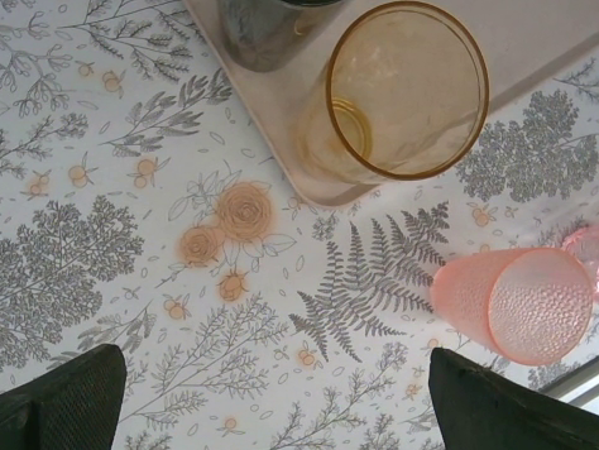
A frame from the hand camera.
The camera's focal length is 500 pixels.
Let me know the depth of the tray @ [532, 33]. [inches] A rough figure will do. 15 inches
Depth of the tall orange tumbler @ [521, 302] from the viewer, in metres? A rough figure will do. 0.32 metres
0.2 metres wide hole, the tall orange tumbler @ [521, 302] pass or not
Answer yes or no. yes
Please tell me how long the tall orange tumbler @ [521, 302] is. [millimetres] 107 millimetres
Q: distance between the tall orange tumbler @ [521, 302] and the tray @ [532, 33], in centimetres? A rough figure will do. 23 centimetres
